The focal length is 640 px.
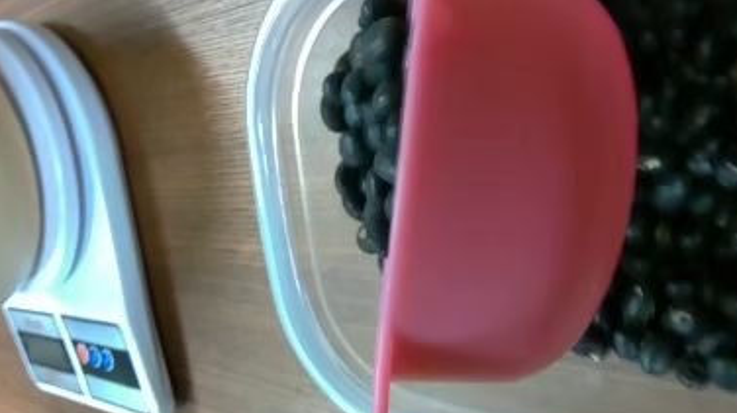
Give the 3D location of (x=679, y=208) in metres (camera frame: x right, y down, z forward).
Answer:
(0.072, 0.001, 0.145)

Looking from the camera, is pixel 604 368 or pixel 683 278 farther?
pixel 604 368

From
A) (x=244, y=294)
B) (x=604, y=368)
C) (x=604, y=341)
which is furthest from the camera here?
(x=244, y=294)

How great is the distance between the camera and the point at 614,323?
6.07 inches

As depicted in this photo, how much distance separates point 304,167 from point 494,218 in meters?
0.087

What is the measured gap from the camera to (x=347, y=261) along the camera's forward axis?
0.173m

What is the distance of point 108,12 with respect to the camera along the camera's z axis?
319mm

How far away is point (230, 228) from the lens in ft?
0.960

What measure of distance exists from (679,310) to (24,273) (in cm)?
29.5

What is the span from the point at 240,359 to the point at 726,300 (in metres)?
0.229

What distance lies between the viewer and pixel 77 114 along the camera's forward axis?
0.311 meters

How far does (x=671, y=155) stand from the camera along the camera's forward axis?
0.464 feet

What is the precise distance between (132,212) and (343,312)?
21.0cm

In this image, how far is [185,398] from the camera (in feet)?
1.129

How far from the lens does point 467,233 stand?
0.276 ft

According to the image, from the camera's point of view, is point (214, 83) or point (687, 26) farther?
point (214, 83)

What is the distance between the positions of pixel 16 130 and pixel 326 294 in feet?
0.686

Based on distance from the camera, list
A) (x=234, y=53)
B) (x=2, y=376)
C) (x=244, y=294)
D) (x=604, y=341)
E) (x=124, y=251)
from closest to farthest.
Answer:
(x=604, y=341) < (x=234, y=53) < (x=244, y=294) < (x=124, y=251) < (x=2, y=376)

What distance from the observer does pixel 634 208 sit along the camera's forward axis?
0.495 ft

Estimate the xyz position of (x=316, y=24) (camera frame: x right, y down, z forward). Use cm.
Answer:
(-1.2, -4.2, 15.0)

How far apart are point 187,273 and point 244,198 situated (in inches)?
2.51

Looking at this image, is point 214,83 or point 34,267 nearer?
point 214,83

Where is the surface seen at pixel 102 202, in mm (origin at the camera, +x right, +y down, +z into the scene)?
(-129, -1, 313)
